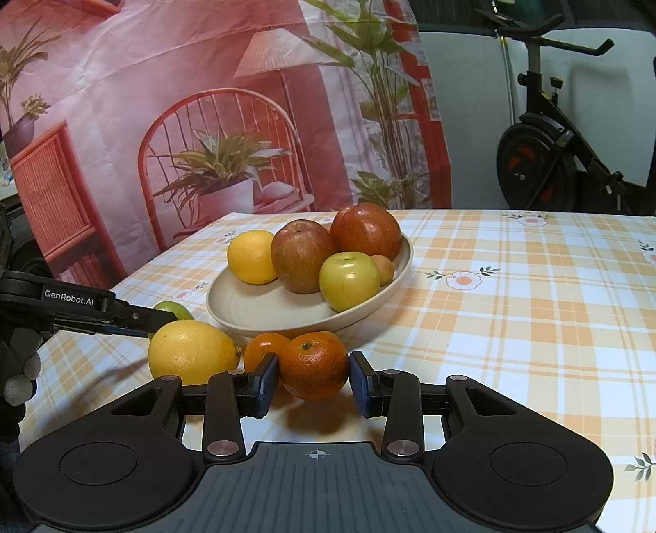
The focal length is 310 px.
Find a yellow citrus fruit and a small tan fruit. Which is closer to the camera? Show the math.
Yellow citrus fruit: at (249, 250), depth ≈ 29.8 cm
Small tan fruit: at (386, 267), depth ≈ 24.2 cm
Comparison: 24.2 < 29.8
Closer to the camera: small tan fruit
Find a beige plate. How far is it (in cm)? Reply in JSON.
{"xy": [249, 310], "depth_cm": 28.3}
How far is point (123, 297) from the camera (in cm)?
42.1
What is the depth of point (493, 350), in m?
0.167
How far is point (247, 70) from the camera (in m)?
0.596
